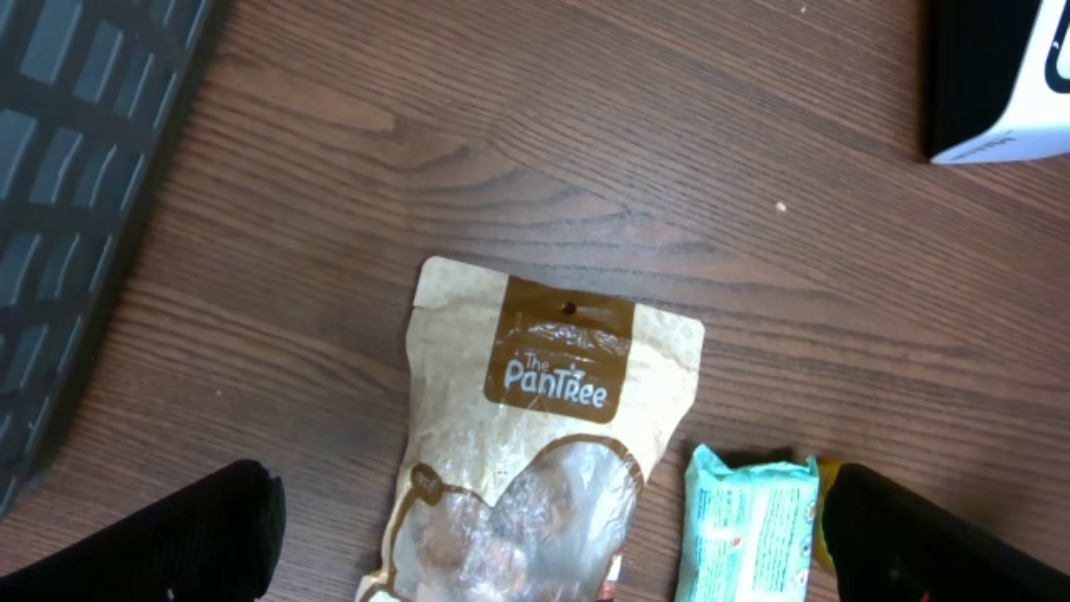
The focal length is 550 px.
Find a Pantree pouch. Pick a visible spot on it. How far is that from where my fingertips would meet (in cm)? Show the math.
Where the fingertips would meet: pixel (532, 494), depth ~ 9.5 cm
Pantree pouch: pixel (555, 370), depth ~ 27.0 cm
Ahead = object depth - fingertip depth = 27.0 - 9.5 = 17.5 cm
Right of the fingertips ~ 1.0 cm
Down from the fingertips ~ 0.0 cm
Distance = sqrt(ahead**2 + right**2 + down**2) = sqrt(17.5**2 + 1.0**2 + 0.0**2) = 17.5 cm
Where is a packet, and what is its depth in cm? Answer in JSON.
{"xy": [753, 504], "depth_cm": 28.9}
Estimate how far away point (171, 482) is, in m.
0.279
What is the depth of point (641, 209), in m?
0.300
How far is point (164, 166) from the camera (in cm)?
26.4
